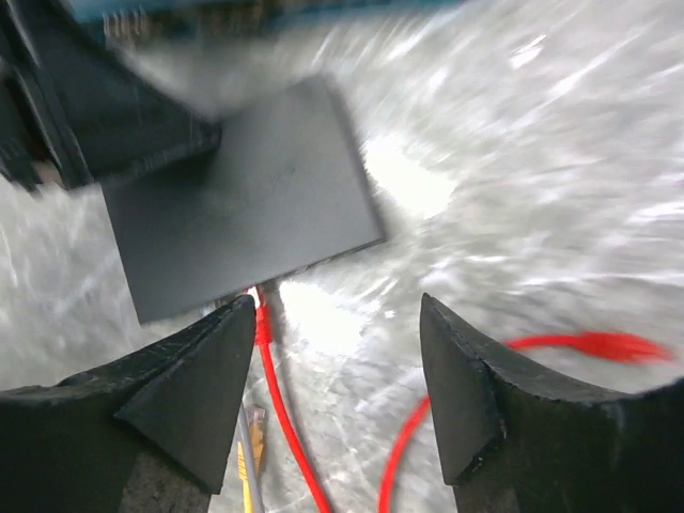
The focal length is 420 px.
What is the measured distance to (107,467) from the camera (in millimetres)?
63

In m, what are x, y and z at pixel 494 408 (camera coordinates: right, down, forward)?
(0.024, 0.026, 0.071)

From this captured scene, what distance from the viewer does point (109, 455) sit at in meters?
0.062

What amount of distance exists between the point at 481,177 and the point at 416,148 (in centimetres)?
4.0

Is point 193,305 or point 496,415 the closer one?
point 496,415

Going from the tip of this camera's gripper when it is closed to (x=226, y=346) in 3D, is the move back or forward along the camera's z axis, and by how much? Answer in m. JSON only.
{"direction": "back", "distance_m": 0.034}

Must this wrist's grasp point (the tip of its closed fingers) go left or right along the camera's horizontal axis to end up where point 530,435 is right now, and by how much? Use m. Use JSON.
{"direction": "right", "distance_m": 0.030}

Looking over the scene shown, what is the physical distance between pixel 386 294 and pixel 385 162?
7.6 cm

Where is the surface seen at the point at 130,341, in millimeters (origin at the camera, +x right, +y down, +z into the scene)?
(-151, 60, 288)

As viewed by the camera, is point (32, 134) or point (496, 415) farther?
point (32, 134)

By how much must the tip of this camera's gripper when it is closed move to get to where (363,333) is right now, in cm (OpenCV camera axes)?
(1.3, 2.8, 9.6)

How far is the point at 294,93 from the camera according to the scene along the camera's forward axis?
0.779ft

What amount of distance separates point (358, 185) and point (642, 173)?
0.471ft

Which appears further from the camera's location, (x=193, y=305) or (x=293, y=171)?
(x=193, y=305)

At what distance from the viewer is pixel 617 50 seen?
0.212 meters

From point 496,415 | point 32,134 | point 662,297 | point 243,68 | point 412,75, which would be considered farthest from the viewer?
point 243,68

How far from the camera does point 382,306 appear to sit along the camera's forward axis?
243mm

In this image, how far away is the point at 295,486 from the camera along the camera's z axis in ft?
0.839

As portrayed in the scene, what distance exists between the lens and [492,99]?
0.228 meters

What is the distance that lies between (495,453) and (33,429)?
0.066 meters

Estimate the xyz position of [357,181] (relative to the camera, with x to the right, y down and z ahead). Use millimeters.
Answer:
(4, -39, 223)

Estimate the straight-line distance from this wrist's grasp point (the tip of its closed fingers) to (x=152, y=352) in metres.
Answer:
0.068

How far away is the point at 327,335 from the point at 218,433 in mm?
143

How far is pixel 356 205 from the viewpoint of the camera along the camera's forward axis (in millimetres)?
222

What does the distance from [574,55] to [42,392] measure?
258 millimetres

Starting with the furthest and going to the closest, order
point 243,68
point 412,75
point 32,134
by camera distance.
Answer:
point 243,68, point 412,75, point 32,134

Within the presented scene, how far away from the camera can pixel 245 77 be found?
266 mm
